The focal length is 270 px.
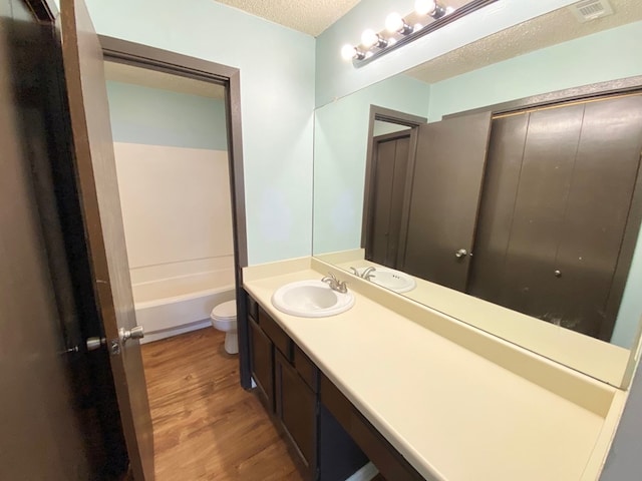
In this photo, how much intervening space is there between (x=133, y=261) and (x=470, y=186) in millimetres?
2981

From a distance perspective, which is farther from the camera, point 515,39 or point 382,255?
point 382,255

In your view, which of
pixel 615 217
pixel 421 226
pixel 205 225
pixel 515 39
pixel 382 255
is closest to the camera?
pixel 615 217

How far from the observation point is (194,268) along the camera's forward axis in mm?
3020

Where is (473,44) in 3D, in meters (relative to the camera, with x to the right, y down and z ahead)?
(0.58, -0.74, 1.00)

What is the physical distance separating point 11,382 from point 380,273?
1.39m

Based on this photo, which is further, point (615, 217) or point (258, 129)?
point (258, 129)

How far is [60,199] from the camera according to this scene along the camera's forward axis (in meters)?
0.90

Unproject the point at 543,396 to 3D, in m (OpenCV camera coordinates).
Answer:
(0.67, 0.47, 0.80)

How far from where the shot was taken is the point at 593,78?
2.52ft

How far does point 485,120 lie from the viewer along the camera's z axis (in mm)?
1026

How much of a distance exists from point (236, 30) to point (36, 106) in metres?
1.09

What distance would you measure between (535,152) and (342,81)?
1.11 meters

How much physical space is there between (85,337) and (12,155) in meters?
0.78

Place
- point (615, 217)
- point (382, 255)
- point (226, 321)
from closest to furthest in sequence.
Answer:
point (615, 217) < point (382, 255) < point (226, 321)

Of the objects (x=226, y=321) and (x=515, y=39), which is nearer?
(x=515, y=39)

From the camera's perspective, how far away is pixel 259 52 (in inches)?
60.4

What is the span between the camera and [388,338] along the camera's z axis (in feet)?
3.59

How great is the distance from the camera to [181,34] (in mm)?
1326

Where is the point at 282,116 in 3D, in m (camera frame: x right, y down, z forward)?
(-0.25, -0.79, 1.69)

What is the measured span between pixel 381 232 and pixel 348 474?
1211 millimetres

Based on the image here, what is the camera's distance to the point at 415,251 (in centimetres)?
135

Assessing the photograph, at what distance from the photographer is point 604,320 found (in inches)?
31.5
